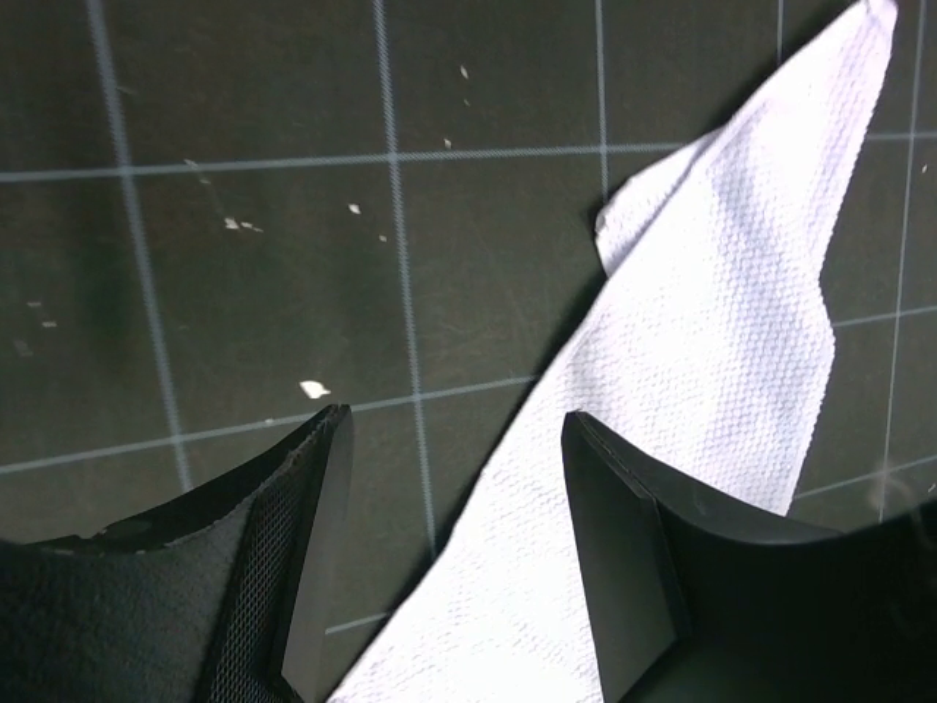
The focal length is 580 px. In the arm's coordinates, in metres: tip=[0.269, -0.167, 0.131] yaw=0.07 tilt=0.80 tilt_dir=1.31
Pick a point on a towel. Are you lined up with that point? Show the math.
Towel: pixel (697, 355)
Spot straight below the gripper: (375, 362)
Error right in the picture ≈ 0.174 m
Error up in the picture ≈ -0.004 m
Picture right, in the arm's axes = (cos(yaw), sin(yaw)) = (cos(0.07), sin(0.07)) = (0.998, 0.070)
Picture up, in the arm's axes = (-sin(yaw), cos(yaw)) = (-0.070, 0.998)
Move = error right × picture right + error up × picture up = 0.174 × (0.998, 0.070) + (-0.004) × (-0.070, 0.998) = (0.174, 0.008) m
New position = tip + move = (0.269, -0.167) + (0.174, 0.008) = (0.443, -0.159) m
Distance to move = √(0.174² + 0.008²) = 0.174 m
Lined up (within 0.02 m)? 0.174 ≥ 0.02, so no
